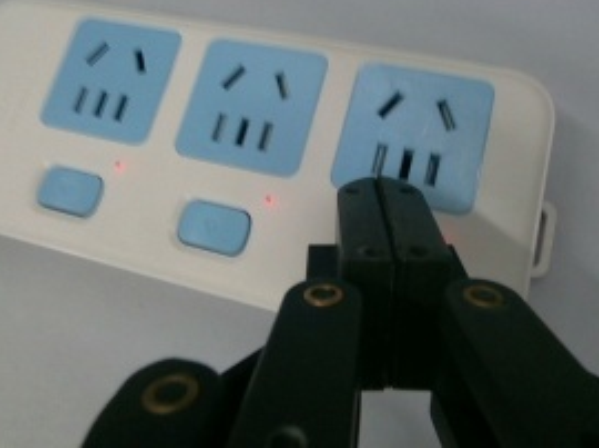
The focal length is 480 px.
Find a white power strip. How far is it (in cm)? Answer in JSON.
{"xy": [151, 140], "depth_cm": 12.5}
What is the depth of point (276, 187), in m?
0.117
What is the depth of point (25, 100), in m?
0.134
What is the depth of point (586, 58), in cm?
14.2
